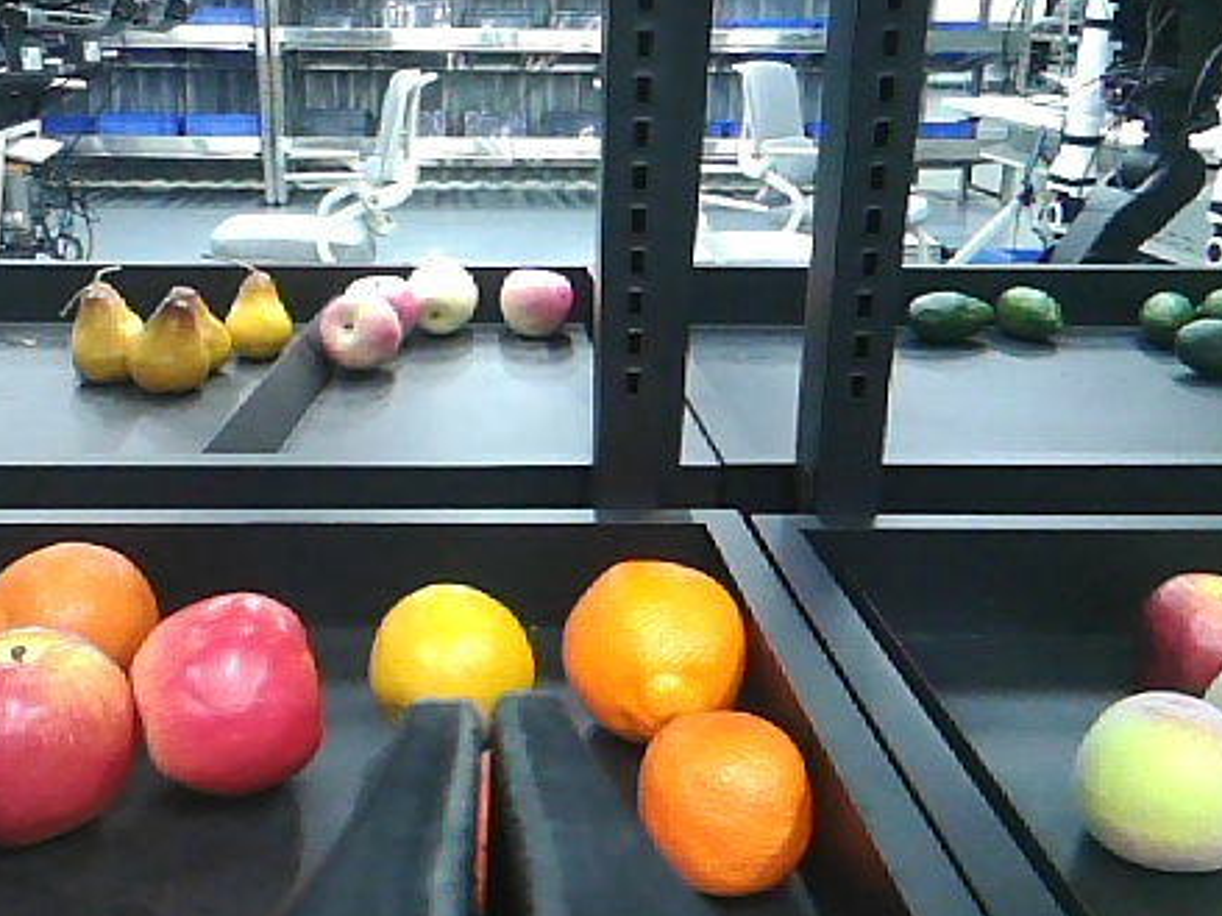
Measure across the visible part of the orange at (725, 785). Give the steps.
Actual size: about 7.4 cm
Edges: (725, 711), (725, 895)
Size in pixels = 895 - 711 = 184 px
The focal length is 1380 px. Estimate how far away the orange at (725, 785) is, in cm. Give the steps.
Distance from the camera = focal length * actual size / size in pixels = 1380 * 7.4 / 184 = 55.5 cm
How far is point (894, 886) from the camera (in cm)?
48.6
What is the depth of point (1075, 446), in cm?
118.9
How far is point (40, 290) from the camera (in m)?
1.564
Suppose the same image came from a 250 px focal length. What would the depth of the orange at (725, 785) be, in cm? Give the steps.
Distance from the camera = focal length * actual size / size in pixels = 250 * 7.4 / 184 = 10.1 cm
